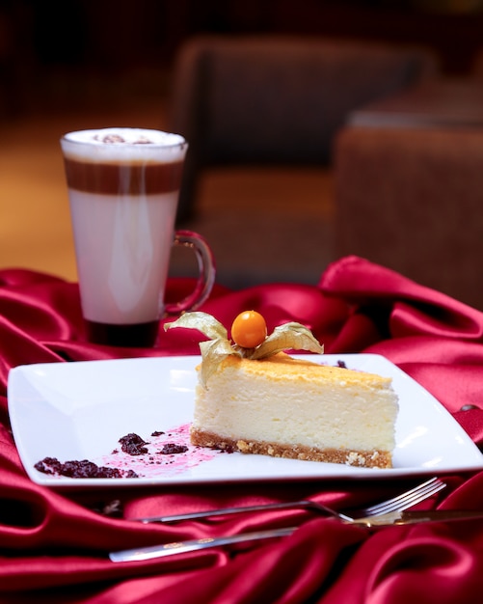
The distance between the lens and the silver knife at (196,544) is 69 centimetres.
In the depth comparison of the tall glass mug and the graham cracker crust, the closer one is the graham cracker crust.
Straight-line distance, the silver knife at (196,544) to the graham cracker crust at (295,451): 11 centimetres.
From the viewpoint of this photo, the dried physalis husk is 79 centimetres away.
Along the camera's viewing axis, the spot at pixel (196,461) is 77 centimetres out.
The real-world distance between the tall glass mug at (128,231) and the cheesecake slice at (297,412) is approximately 22 centimetres.
